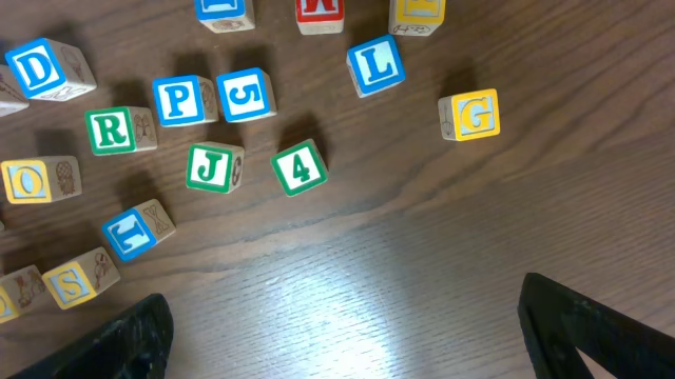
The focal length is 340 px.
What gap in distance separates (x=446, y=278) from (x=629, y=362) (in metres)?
0.22

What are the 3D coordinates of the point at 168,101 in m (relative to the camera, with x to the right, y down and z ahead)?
(-0.108, -0.056, 0.221)

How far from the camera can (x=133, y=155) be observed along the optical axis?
0.26 m

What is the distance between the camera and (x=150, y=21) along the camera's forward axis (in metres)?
0.24

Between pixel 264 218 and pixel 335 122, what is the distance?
0.09 metres

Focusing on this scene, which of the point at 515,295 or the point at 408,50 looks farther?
the point at 515,295

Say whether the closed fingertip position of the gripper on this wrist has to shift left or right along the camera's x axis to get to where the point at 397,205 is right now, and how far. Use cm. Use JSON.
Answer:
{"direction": "right", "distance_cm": 4.9}

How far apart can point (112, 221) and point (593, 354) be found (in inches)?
10.47

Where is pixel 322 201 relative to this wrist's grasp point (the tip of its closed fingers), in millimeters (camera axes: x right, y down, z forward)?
(-9, -24, 170)

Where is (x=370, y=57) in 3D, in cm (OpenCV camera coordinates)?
(2.3, -8.3, 21.6)

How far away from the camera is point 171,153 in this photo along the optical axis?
258mm

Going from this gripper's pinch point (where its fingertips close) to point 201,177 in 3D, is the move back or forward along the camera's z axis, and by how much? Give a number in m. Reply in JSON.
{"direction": "forward", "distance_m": 0.136}

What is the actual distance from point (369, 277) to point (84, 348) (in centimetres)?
22.7

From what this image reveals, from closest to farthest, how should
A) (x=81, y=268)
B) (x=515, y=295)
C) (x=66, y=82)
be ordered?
(x=66, y=82) < (x=81, y=268) < (x=515, y=295)

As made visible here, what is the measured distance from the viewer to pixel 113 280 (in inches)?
10.48

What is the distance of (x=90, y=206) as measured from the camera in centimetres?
26.5

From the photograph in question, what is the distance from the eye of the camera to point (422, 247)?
10.69 inches

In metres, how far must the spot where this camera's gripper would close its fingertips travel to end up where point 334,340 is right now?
0.21

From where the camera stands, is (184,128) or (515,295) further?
(515,295)

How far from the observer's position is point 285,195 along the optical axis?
0.26 metres

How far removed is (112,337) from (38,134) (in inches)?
10.36

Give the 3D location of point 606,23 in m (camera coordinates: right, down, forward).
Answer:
(0.195, -0.118, 0.242)

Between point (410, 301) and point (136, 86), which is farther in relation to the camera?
point (410, 301)

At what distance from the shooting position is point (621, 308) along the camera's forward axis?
28.2 centimetres

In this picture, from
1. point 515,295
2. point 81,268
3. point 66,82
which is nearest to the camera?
point 66,82

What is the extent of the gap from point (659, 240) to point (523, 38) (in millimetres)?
196

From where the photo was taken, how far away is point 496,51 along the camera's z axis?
24.5cm
